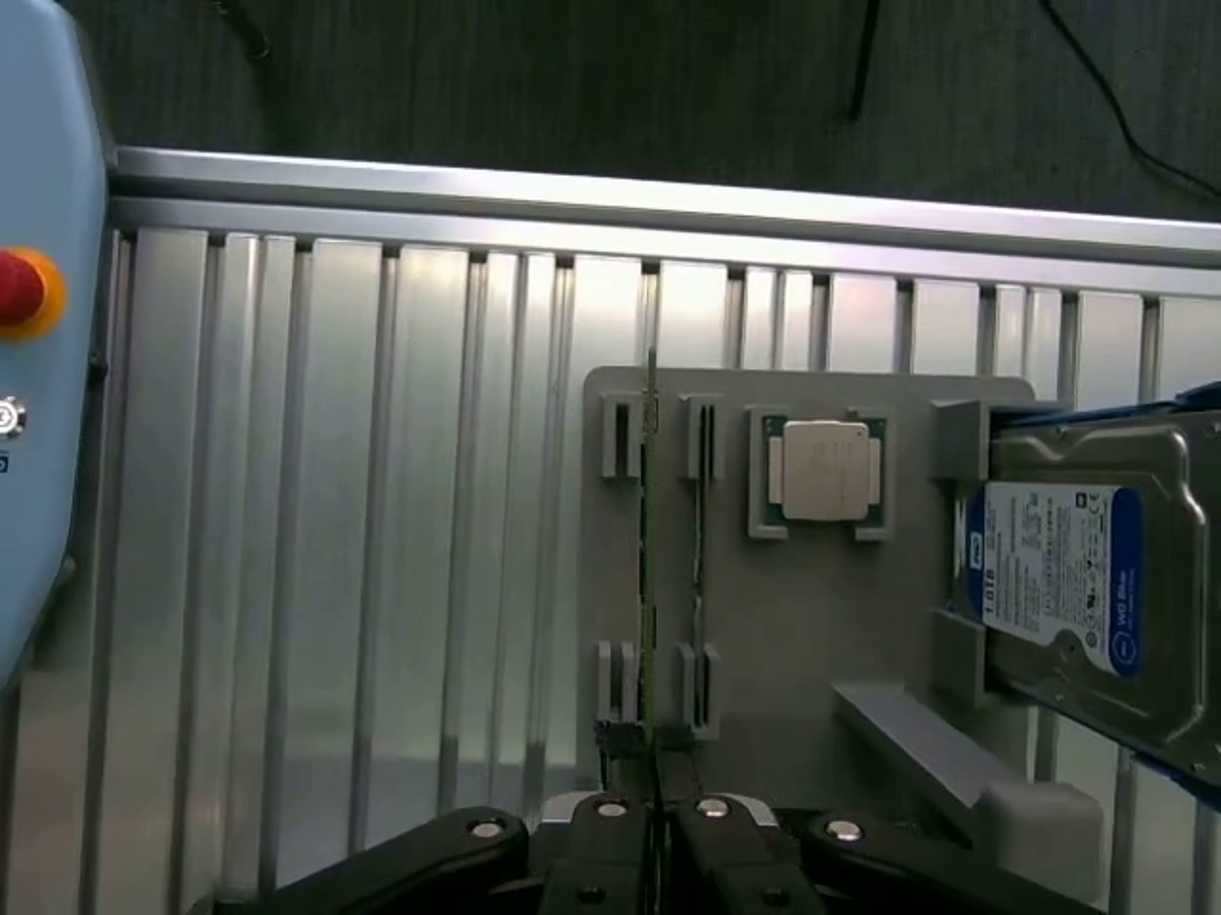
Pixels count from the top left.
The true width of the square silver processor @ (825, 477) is 4 cm.
